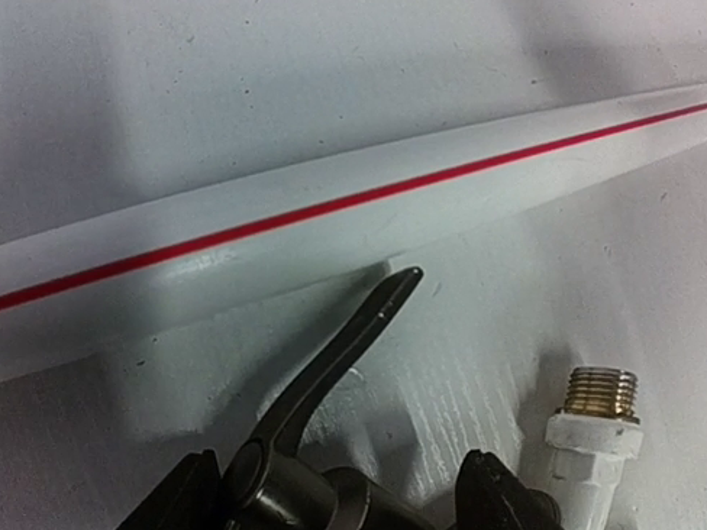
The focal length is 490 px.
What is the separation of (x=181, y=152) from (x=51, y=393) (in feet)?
0.209

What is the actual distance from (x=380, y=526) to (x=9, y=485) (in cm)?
8.0

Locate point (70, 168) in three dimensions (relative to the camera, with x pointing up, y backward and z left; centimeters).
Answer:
(2.2, -10.1, 6.6)

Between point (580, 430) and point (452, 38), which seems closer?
point (580, 430)

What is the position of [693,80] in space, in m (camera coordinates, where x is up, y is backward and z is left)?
(0.092, -0.202, -0.178)

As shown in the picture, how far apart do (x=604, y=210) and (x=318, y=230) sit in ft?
0.373

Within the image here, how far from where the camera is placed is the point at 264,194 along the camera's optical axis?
0.090 meters

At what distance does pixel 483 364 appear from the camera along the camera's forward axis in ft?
0.419

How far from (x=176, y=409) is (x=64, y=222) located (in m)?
0.049

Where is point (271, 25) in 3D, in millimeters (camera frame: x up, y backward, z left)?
(67, -125, 23)

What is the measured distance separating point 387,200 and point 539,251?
0.067m

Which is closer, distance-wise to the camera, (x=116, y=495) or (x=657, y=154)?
(x=116, y=495)

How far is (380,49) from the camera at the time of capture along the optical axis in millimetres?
136

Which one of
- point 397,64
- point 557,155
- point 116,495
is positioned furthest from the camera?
point 397,64

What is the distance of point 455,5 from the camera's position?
150 millimetres

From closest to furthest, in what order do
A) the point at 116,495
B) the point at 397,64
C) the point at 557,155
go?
1. the point at 116,495
2. the point at 557,155
3. the point at 397,64

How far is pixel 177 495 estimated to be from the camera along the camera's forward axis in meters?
0.076

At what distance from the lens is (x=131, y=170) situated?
106 mm

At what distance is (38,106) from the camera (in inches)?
3.94

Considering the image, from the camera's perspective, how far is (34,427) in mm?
88

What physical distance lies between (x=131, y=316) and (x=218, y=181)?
0.043 metres

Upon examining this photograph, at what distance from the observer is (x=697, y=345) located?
0.535 feet
